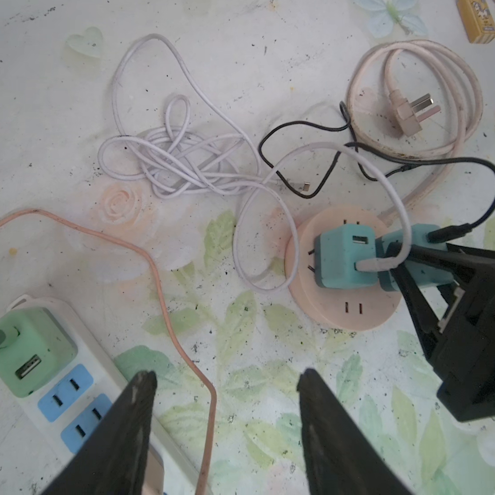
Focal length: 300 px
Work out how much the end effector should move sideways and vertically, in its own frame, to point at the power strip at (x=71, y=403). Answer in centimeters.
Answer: 10.2 cm to the left; 10.3 cm down
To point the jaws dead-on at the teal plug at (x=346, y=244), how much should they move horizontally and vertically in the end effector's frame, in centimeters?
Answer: 8.8 cm to the right; 2.5 cm down
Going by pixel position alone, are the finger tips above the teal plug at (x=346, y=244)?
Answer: no
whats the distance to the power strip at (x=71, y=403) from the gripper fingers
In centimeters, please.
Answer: about 15.9 cm
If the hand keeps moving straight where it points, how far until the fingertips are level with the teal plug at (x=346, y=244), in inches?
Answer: about 4.9 in
